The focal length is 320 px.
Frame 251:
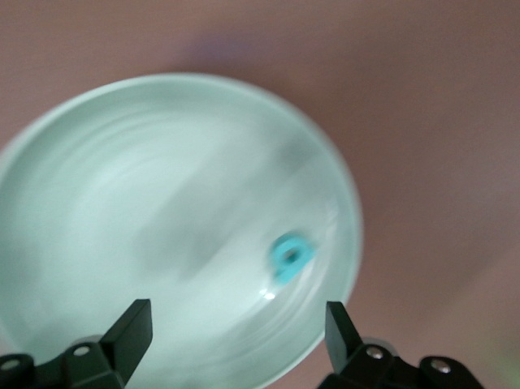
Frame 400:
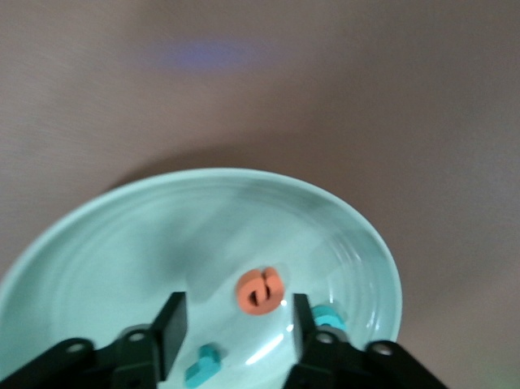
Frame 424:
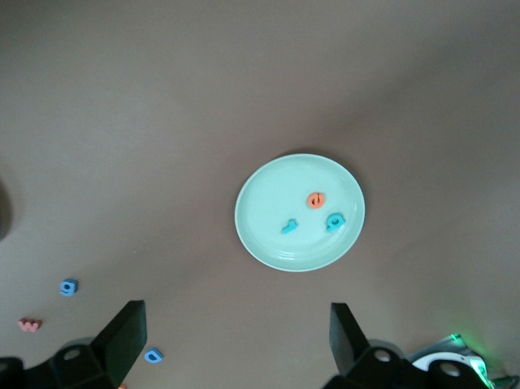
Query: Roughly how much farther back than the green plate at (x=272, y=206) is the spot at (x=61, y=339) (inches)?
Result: about 4.5 inches
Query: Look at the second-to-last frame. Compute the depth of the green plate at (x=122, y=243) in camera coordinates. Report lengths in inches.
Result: about 5.7 inches
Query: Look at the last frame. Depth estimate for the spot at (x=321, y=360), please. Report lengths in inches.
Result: about 24.9 inches
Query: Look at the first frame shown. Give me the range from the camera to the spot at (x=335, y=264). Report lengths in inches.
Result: about 7.9 inches
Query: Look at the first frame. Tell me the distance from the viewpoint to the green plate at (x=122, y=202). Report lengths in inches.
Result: about 6.7 inches
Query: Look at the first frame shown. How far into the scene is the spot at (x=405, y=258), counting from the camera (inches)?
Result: about 9.1 inches
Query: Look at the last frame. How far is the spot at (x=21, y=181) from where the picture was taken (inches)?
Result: about 19.0 inches
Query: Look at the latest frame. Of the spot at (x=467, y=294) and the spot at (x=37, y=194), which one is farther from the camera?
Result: the spot at (x=467, y=294)
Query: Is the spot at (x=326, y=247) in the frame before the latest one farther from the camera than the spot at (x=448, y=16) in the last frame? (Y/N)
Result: N
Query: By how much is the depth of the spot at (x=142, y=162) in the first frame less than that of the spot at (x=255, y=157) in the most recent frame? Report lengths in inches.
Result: 11.9 inches
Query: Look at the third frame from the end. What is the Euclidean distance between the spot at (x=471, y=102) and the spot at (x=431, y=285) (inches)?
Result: about 5.5 inches
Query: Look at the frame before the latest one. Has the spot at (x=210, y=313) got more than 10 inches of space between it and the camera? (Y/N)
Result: N
